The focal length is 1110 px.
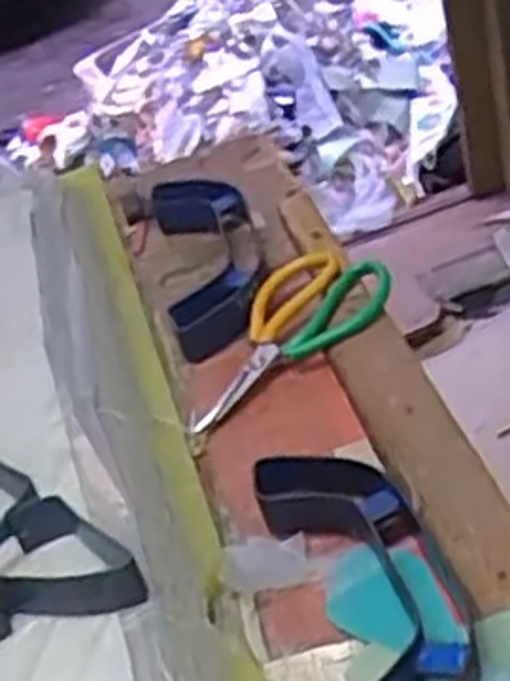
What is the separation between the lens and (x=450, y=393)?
6.944 ft

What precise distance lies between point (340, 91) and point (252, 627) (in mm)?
2394

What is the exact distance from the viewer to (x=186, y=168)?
1.093 metres

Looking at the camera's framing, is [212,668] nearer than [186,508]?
Yes

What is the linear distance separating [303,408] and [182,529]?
0.476 ft

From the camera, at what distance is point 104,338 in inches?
33.94

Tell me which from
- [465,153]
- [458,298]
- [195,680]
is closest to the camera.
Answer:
[195,680]

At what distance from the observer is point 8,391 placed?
2.677 ft

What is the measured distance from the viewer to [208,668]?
599mm

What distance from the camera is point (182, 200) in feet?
3.347

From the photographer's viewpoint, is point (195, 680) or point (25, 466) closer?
point (195, 680)

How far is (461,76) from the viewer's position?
2677mm

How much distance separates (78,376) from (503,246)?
176.9 cm

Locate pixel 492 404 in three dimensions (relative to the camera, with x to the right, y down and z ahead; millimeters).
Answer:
(451, 122, 2092)

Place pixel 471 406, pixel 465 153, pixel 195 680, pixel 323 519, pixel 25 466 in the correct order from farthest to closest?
1. pixel 465 153
2. pixel 471 406
3. pixel 25 466
4. pixel 323 519
5. pixel 195 680

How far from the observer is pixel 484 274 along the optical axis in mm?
2403

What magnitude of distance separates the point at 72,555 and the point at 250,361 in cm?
20.0

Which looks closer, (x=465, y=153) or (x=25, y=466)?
(x=25, y=466)

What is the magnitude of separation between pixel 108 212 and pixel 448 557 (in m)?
0.562

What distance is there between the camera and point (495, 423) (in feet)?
6.760

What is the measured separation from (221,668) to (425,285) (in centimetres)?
189.1

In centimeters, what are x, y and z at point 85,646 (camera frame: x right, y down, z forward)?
(-9.5, 17.2, 62.9)

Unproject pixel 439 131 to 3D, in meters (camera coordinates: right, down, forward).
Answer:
(0.460, -0.524, 2.753)
